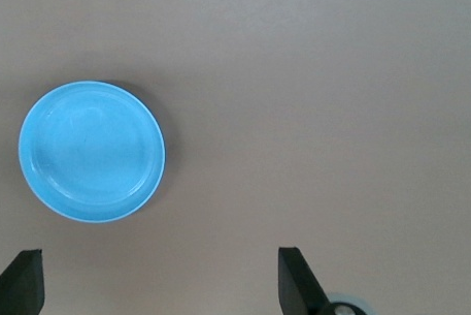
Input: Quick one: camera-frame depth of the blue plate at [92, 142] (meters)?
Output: 0.553
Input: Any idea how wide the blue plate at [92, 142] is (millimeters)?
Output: 196
